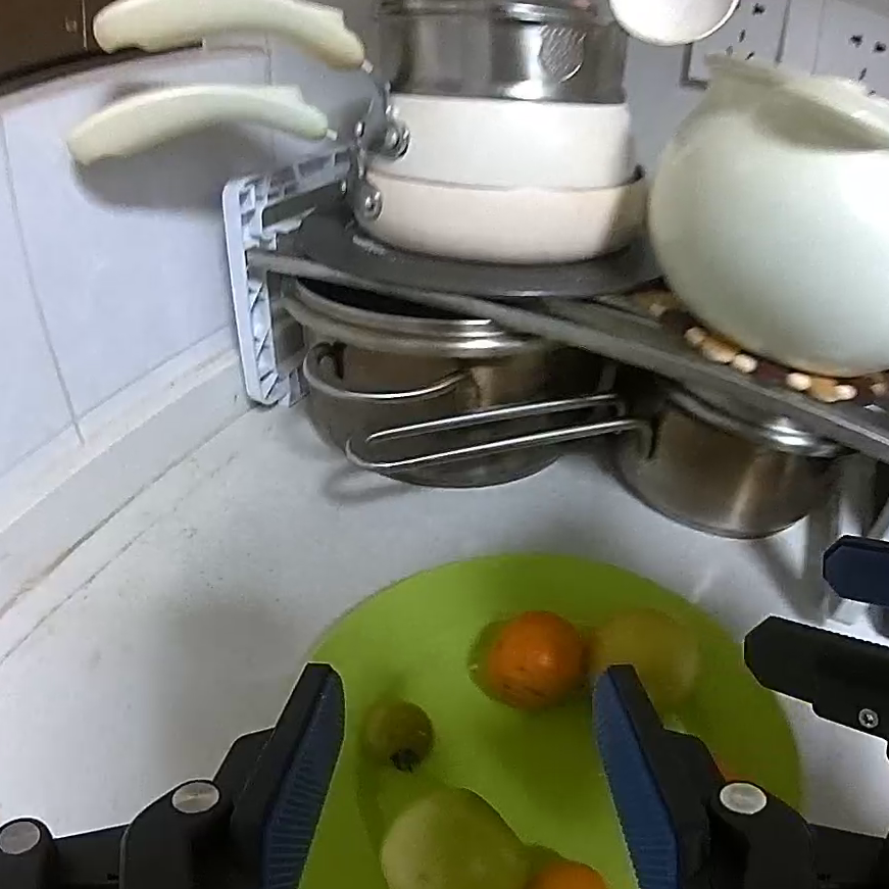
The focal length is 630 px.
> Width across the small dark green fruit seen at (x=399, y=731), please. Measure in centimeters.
About 2.8 centimeters.
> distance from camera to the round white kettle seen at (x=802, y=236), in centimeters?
About 19.8 centimeters.
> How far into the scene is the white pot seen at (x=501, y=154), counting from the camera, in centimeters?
About 26.3 centimeters.
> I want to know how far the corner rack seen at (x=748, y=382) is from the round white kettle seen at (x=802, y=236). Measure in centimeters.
About 7.2 centimeters.
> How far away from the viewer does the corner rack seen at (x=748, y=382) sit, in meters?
About 0.251 meters.
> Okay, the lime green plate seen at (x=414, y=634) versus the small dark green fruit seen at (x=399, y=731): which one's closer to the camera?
The small dark green fruit.
